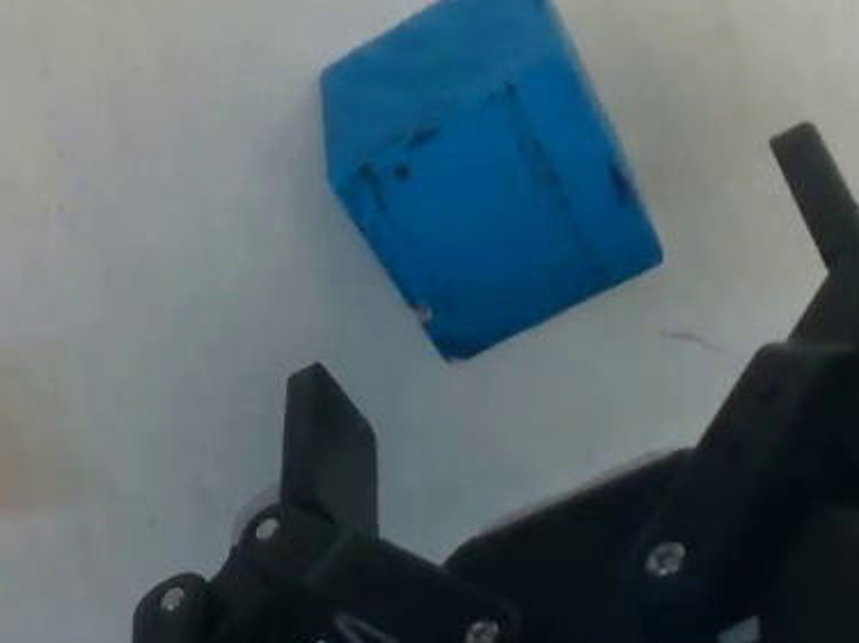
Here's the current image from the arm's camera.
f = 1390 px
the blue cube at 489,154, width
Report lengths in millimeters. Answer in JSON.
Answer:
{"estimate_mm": 49}
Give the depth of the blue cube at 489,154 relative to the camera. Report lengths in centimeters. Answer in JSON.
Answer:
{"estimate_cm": 25.2}
